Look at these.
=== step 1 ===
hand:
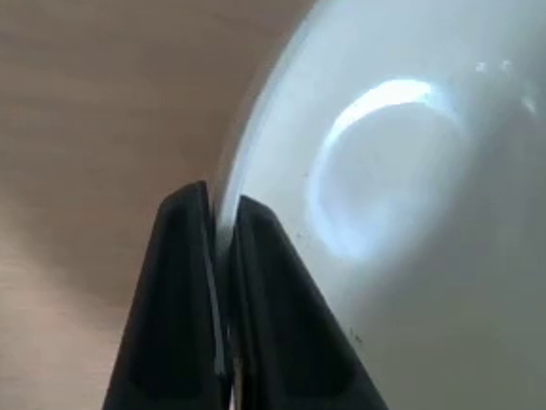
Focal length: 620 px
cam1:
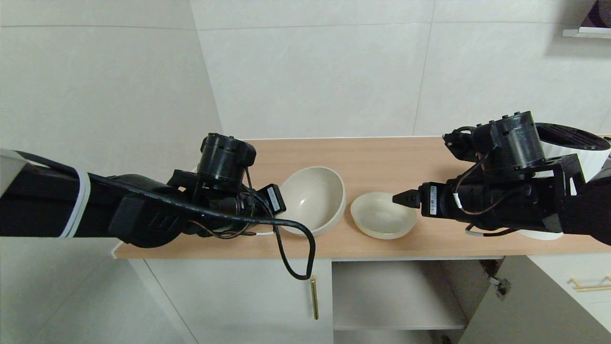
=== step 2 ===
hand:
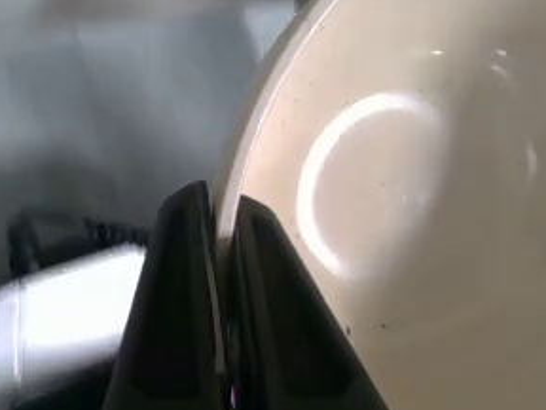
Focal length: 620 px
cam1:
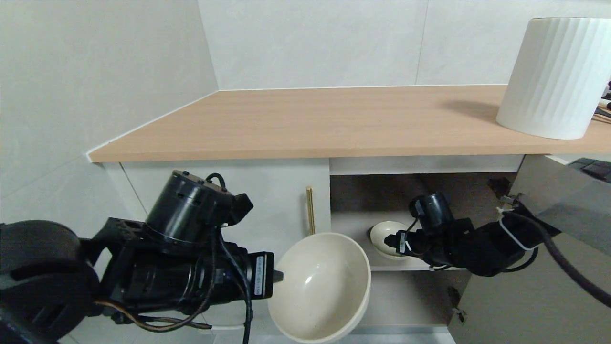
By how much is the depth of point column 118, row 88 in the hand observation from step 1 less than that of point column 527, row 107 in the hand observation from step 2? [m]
0.031
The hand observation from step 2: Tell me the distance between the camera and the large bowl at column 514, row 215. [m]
0.199
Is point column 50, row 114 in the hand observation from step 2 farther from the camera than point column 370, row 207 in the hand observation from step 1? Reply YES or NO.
YES
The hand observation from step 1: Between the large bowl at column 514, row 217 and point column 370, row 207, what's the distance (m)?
0.049
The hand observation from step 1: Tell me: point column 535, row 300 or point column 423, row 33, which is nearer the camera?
point column 423, row 33
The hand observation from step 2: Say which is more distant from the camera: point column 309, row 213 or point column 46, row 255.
point column 46, row 255
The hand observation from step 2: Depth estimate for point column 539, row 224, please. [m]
0.199
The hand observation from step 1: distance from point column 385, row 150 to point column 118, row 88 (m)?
0.076
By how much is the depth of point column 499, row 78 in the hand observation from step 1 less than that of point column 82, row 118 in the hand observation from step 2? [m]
0.531
